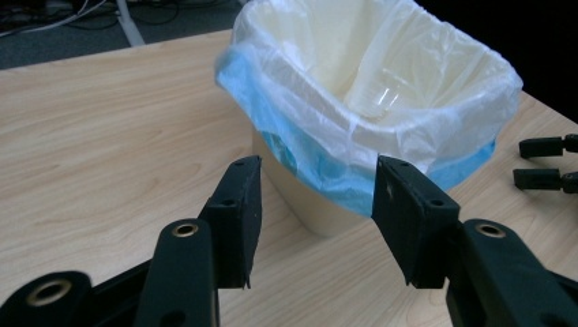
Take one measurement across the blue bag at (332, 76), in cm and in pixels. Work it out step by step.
Real size ≈ 21.6 cm
Opposite edges: (238, 17), (478, 167)
Apparent size = √((478 - 238)² + (167 - 17)²) = 283 px
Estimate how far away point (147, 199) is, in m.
0.270
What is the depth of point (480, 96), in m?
0.182
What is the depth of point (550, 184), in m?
0.313
